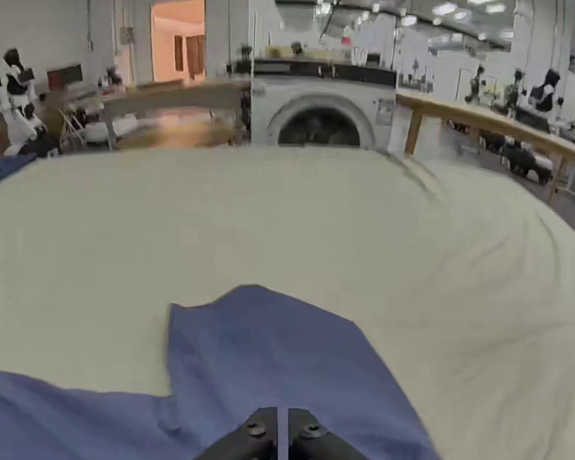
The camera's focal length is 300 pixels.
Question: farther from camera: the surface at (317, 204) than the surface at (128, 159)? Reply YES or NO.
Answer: NO

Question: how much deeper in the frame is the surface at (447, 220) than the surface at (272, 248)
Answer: 10.6 cm

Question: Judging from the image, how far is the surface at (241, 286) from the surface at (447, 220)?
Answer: 39.1 cm

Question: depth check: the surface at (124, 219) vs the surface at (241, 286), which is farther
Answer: the surface at (124, 219)

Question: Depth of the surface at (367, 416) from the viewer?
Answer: 18.8 cm

